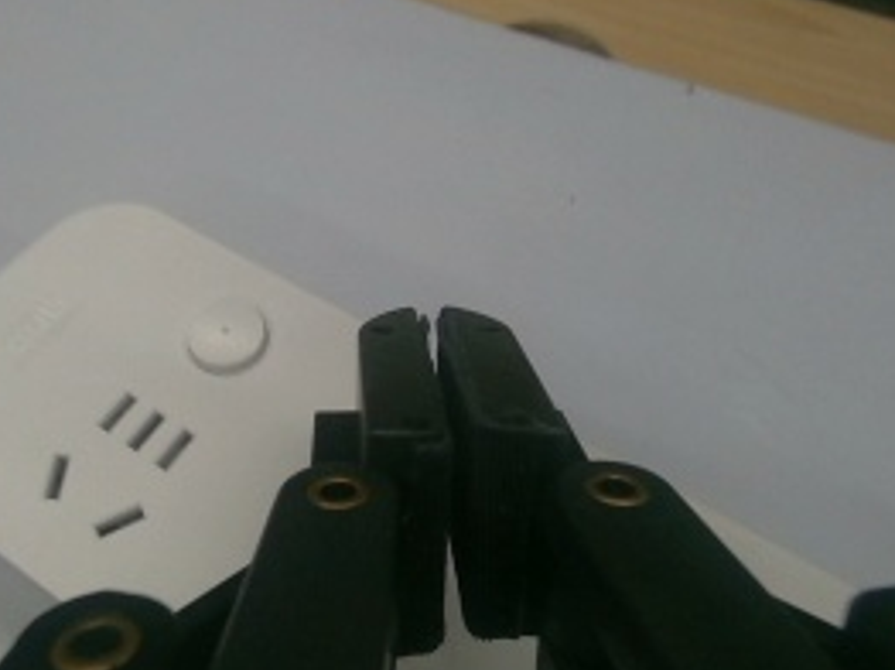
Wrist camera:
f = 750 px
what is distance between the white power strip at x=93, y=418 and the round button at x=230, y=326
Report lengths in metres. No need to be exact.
0.03 metres
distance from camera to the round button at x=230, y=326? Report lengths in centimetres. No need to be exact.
14 centimetres
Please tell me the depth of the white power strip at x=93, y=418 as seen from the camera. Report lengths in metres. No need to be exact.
0.13 metres
